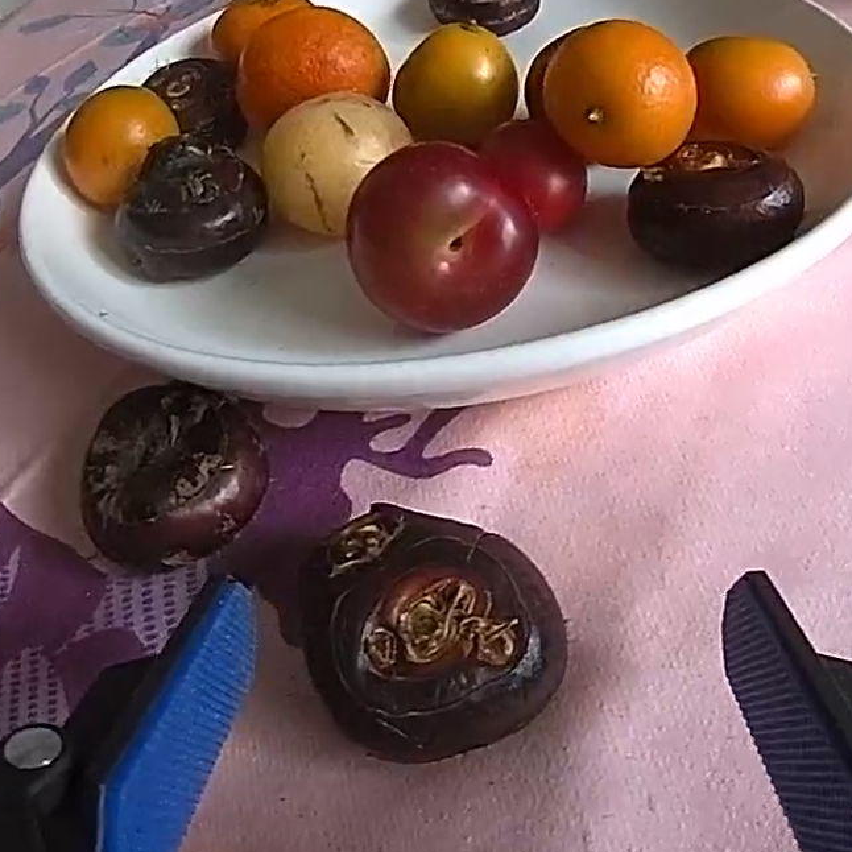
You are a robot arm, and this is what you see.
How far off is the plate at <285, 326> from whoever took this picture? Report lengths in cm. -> Somewhere near 19.1 cm.
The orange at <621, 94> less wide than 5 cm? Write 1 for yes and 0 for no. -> 1
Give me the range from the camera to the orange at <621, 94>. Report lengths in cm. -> It's roughly 16.7 cm from the lens.
